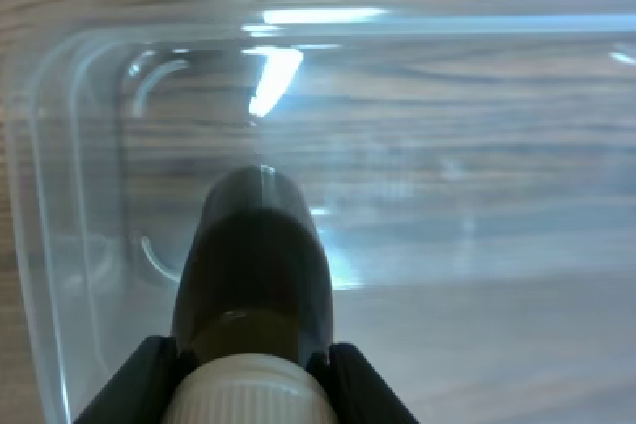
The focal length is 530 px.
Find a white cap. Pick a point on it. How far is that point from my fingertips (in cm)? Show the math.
Where the fingertips would meet: pixel (244, 365), depth ≈ 9.5 cm
White cap: pixel (248, 418), depth ≈ 7.0 cm
Ahead = object depth - fingertip depth = 7.0 - 9.5 = -2.5 cm
Right of the fingertips ≈ 0.1 cm
Down from the fingertips ≈ -0.2 cm
Total distance = √(ahead² + right² + down²) = √((-2.5)² + 0.1² + (-0.2)²) = 2.5 cm
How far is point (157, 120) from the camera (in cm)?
22.4
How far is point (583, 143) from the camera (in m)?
0.243
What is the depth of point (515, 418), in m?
0.282
